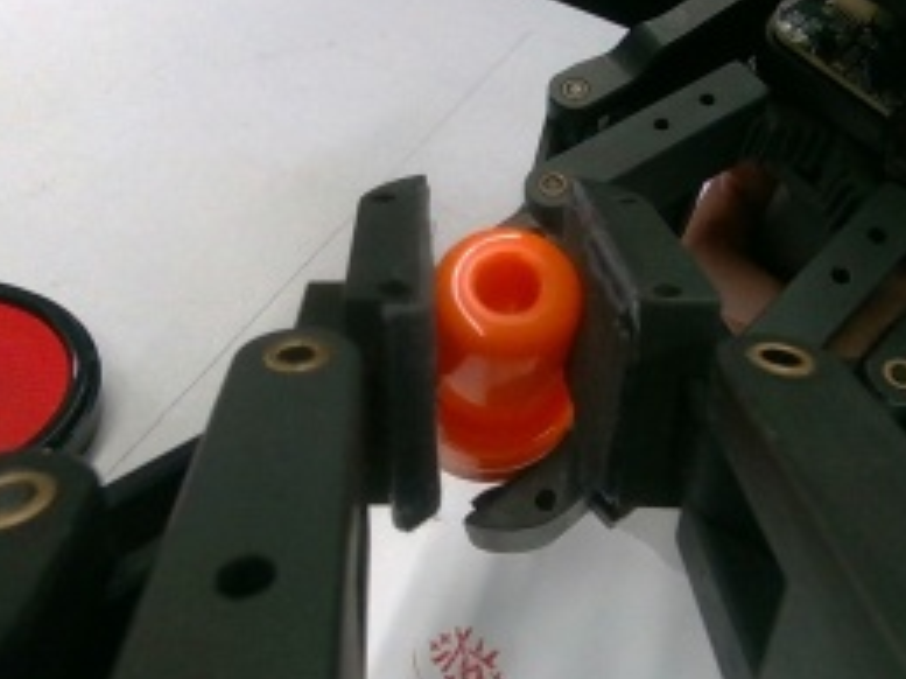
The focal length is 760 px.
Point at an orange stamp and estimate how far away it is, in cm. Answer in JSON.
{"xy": [501, 358], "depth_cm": 9.9}
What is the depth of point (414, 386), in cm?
8.5
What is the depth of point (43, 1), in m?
0.33
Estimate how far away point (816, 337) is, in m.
0.11
